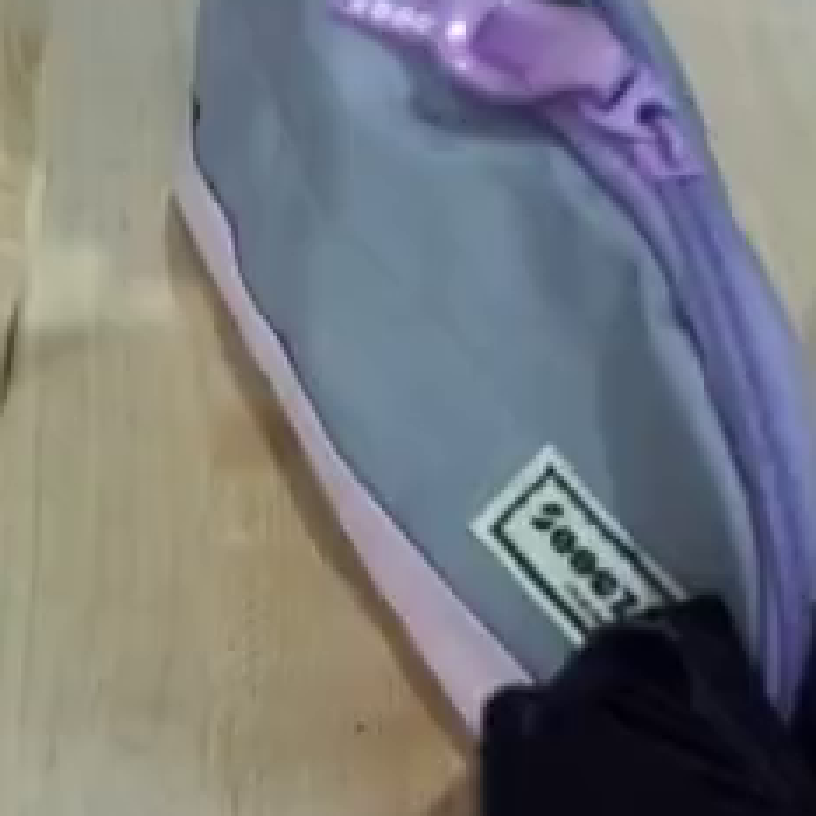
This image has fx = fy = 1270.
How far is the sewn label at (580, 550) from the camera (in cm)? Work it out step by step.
Physical size ≈ 1.9 cm
Endpoints: (530, 597), (615, 519)
Size in pixels = √((615 − 530)² + (597 − 519)²) = 115 px
Depth = focal length × physical size / size in pixels = 1270 × 1.9 / 115 = 21.0 cm
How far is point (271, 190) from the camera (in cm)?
22.6
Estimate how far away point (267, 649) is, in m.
0.258
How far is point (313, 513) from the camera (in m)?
0.276
